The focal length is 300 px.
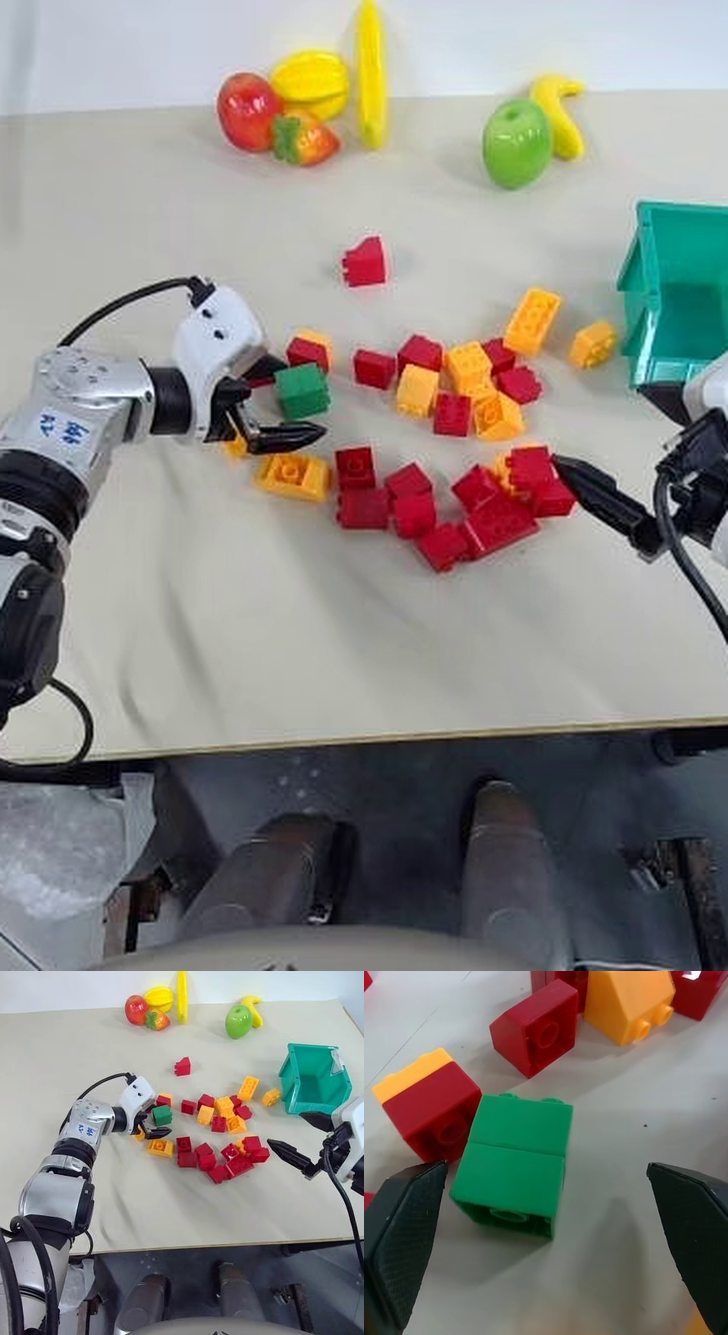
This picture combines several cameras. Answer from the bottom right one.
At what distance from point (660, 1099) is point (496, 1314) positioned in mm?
107

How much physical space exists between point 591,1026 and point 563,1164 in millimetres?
97

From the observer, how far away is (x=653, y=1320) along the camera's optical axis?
9.3 centimetres

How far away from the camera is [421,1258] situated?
74 mm

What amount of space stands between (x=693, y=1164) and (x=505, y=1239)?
76 millimetres

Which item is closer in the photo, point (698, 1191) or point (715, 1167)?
point (698, 1191)

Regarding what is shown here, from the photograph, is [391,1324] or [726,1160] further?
[726,1160]

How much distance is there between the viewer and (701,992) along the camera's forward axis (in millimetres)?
144

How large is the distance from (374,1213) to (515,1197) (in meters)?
0.038

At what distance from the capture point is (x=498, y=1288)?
0.101 m

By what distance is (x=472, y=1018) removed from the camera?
0.549ft

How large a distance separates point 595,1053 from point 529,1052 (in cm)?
3.4

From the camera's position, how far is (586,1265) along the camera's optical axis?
10.2 cm

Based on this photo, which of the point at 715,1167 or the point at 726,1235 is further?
the point at 715,1167

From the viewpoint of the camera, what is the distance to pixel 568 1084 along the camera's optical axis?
0.141 metres

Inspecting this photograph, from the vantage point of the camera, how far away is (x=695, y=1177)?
0.081m

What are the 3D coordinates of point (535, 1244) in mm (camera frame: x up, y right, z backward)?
(-33, -4, -108)

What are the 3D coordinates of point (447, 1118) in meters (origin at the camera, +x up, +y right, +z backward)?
(0.013, -0.036, -0.107)

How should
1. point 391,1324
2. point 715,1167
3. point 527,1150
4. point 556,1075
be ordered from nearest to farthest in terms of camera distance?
point 391,1324 → point 527,1150 → point 715,1167 → point 556,1075

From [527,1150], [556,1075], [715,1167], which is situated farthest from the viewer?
[556,1075]

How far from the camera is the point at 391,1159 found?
0.128 meters

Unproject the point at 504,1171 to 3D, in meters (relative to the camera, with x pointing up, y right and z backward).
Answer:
(-0.006, -0.013, -0.091)

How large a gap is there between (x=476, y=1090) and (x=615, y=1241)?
0.239ft
